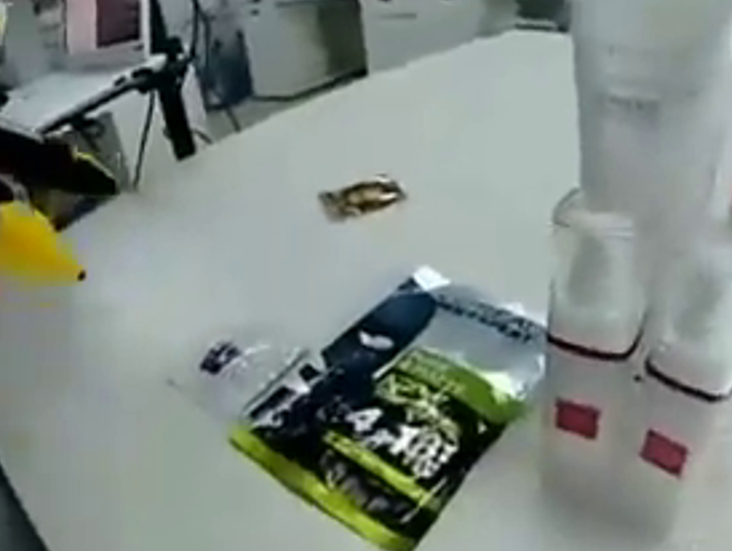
Query: Is it the stand at column 172, row 105 or pixel column 570, row 546 that's farther from the camera? Use a full sentence.
Result: Of the stand at column 172, row 105 and pixel column 570, row 546, the more remote from the camera is the stand at column 172, row 105.
Query: Distance from camera: which is greater, pixel column 335, row 129 or pixel column 174, row 394? Use a full sentence.
Result: Looking at pixel column 335, row 129 and pixel column 174, row 394, the one further back is pixel column 335, row 129.
Query: Pixel column 273, row 65 closer than 200in to the lens? Yes or no?
Result: yes
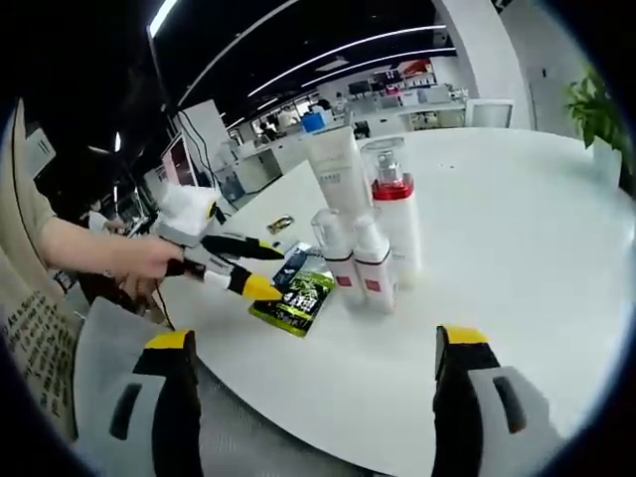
Query: Is it pixel column 321, row 374 or pixel column 306, row 341 that's farther from the camera? Use a full sentence.
Result: Of pixel column 321, row 374 and pixel column 306, row 341, the more remote from the camera is pixel column 306, row 341.
Query: Distance from camera: which is greater, pixel column 239, row 221 or pixel column 387, row 338? Use a full sentence.
Result: Looking at pixel column 239, row 221 and pixel column 387, row 338, the one further back is pixel column 239, row 221.
Query: Pixel column 379, row 370 closer than 3in to the lens? Yes or no?
Result: no
